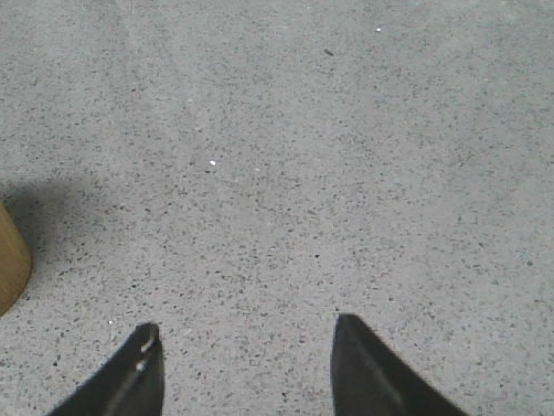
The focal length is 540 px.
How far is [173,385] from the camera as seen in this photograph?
0.883 ft

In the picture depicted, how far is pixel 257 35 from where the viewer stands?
472 mm

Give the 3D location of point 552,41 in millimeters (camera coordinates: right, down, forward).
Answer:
(219, -133, 452)

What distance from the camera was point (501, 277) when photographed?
0.308 m

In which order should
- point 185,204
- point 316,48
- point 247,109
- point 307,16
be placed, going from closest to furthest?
point 185,204, point 247,109, point 316,48, point 307,16

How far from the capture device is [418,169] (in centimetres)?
36.4

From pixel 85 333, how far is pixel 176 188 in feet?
0.369

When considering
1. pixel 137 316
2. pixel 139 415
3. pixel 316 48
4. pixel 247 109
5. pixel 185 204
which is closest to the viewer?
pixel 139 415

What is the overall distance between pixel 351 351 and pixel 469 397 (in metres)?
0.194

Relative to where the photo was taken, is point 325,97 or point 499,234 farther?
point 325,97

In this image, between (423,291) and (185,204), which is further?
(185,204)

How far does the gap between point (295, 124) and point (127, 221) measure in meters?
0.140

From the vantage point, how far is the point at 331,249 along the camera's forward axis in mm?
322

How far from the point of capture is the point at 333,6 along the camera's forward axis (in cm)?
49.9

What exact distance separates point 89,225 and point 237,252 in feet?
0.318

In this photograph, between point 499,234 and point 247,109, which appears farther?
point 247,109

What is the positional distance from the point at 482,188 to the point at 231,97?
0.192 metres

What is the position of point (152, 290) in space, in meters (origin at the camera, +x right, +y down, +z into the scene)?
(-0.071, 0.047, 0.305)

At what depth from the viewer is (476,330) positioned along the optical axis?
0.287 meters

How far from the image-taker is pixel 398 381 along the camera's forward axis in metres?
0.087

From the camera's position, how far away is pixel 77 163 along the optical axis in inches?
14.72

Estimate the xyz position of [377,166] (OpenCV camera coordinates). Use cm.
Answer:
(6.7, -2.8, 36.6)

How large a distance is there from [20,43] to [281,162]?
0.909 feet
